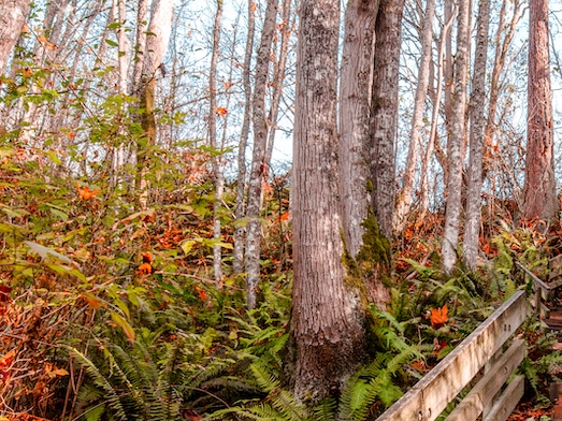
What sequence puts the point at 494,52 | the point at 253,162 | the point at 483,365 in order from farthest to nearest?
the point at 494,52
the point at 253,162
the point at 483,365

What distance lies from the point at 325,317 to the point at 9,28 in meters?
3.32

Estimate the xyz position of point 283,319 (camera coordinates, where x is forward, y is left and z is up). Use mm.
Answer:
(7689, -37, -1219)

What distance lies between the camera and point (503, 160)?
14386mm

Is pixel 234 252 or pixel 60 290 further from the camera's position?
pixel 234 252

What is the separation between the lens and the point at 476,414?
440 centimetres

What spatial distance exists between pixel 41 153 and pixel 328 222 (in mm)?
2229

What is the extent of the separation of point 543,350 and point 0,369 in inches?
209

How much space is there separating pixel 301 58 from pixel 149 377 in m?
3.08

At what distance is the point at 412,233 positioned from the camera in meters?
12.3

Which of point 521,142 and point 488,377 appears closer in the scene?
point 488,377

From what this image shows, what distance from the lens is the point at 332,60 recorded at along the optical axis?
6315mm

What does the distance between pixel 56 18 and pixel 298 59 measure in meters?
15.5

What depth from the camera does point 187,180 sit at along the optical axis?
34.9 ft

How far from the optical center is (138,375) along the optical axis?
6.06 meters

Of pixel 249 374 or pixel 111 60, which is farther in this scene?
pixel 111 60

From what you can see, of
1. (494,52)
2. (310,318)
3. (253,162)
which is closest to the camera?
(310,318)

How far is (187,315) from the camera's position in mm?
8472

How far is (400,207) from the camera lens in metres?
12.3

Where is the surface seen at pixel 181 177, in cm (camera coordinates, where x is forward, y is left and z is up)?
(789, 103, 32)

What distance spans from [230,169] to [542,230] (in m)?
13.3

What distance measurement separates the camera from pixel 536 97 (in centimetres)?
1367

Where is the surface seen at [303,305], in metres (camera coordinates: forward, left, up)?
(5.95, -0.20, -0.82)
